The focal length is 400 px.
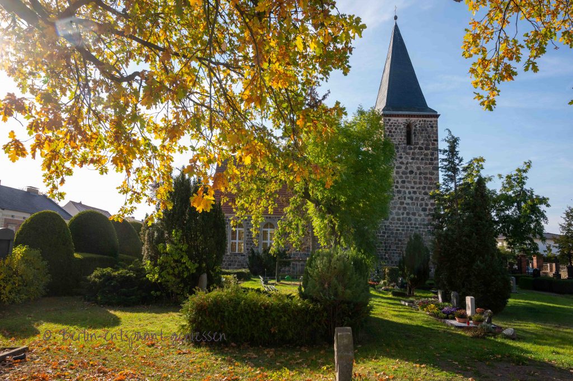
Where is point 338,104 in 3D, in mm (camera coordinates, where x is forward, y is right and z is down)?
(6934, 891, -1474)

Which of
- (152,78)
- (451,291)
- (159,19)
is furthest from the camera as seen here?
(451,291)

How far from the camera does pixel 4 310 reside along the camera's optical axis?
37.6ft

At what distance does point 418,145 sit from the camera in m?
26.6

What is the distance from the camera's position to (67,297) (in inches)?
565

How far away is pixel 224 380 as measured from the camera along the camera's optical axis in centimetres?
627

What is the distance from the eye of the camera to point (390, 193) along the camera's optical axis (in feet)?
68.5

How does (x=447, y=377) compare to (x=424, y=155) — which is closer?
(x=447, y=377)

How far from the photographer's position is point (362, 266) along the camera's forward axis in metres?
10.0

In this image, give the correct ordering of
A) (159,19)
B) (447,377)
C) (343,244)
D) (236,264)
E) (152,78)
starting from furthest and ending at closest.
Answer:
1. (236,264)
2. (343,244)
3. (159,19)
4. (447,377)
5. (152,78)

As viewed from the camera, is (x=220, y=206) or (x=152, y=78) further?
(x=220, y=206)

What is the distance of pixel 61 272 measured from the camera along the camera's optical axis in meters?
14.7

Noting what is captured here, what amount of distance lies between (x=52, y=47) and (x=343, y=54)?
4380mm

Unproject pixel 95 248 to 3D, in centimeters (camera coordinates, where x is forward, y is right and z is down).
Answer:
(1831, -867, 262)

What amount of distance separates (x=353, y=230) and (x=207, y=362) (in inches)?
423

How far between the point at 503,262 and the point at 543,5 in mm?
9232

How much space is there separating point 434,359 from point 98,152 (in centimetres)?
787

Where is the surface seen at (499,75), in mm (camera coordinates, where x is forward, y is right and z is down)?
(7242, 3840, -2063)

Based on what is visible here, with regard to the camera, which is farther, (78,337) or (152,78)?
(78,337)

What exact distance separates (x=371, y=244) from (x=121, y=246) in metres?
14.1

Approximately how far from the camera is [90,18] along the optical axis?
25.3ft

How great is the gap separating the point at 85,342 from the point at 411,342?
23.0ft

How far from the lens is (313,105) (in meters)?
9.70
